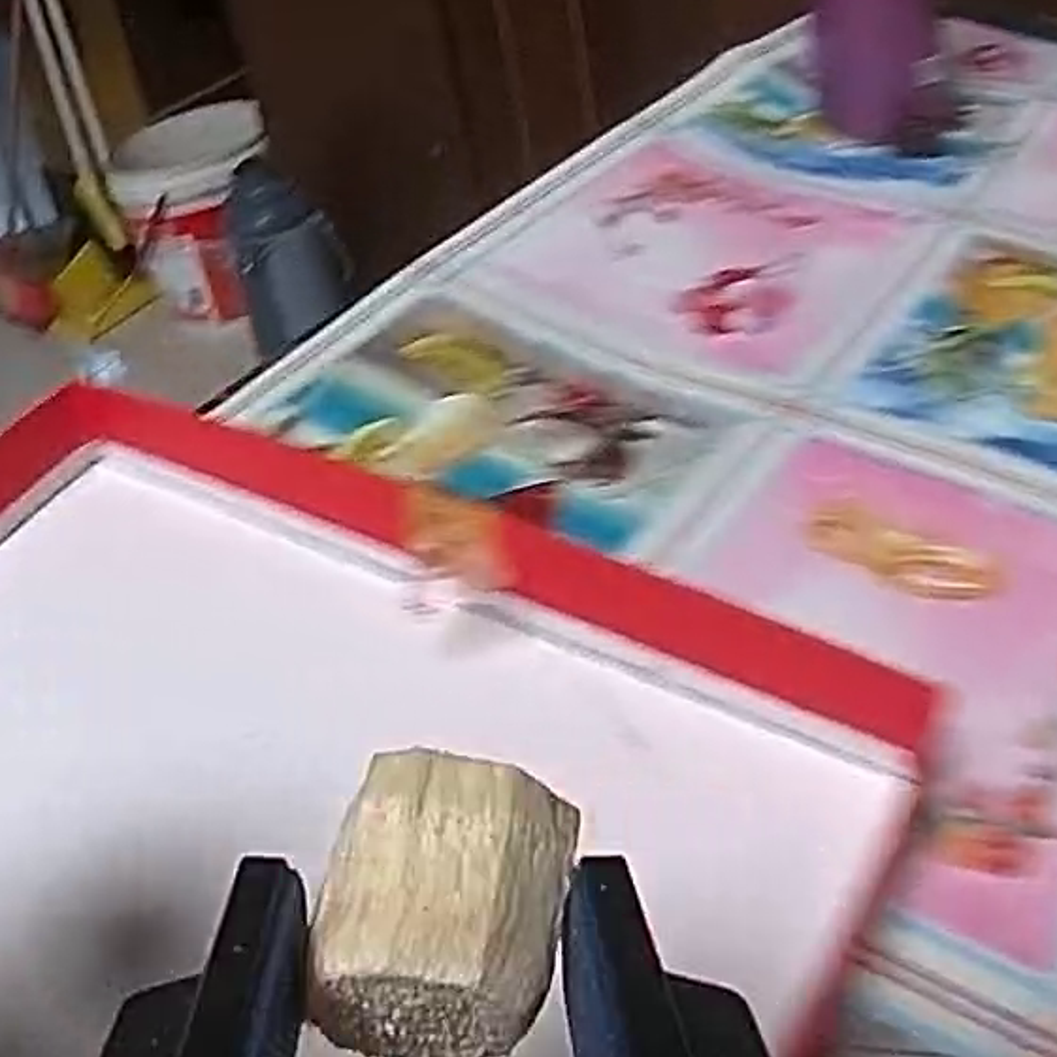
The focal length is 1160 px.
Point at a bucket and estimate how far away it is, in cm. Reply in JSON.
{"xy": [166, 179], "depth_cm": 177.6}
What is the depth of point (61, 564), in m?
0.318
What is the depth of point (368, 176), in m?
1.646
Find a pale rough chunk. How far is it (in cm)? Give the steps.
Pixel: (449, 867)
Edge pixels: (321, 893), (556, 940)
Span in the image = √((556 - 321)² + (940 - 893)²) = 240 px
Real span ≈ 2.4 cm
Distance = focal length × real span / span in the image = 1160 × 2.4 / 240 = 11.6 cm
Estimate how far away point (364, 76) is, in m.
1.512
